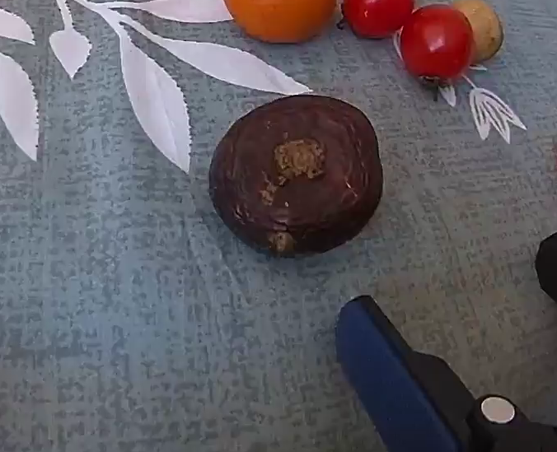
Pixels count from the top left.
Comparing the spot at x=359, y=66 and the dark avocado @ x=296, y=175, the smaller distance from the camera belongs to the dark avocado @ x=296, y=175.
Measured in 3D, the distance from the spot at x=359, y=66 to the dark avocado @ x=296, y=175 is 8 centimeters.
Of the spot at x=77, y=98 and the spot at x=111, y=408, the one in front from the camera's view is the spot at x=111, y=408.
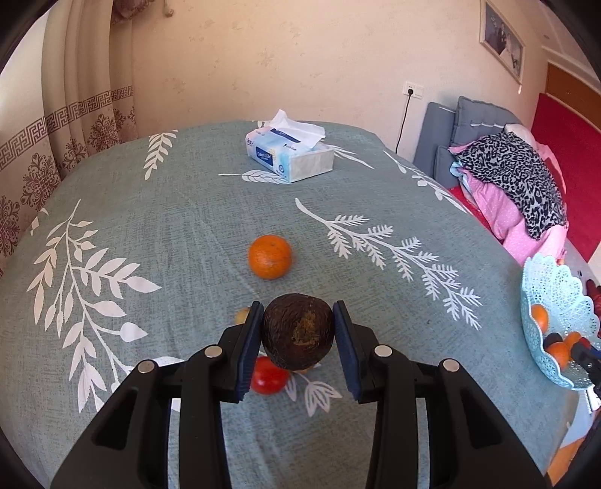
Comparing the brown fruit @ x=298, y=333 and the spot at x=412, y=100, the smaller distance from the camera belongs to the brown fruit @ x=298, y=333.
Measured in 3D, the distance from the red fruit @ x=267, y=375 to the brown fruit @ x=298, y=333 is 5 centimeters.
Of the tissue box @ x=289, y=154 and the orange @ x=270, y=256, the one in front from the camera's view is the orange.
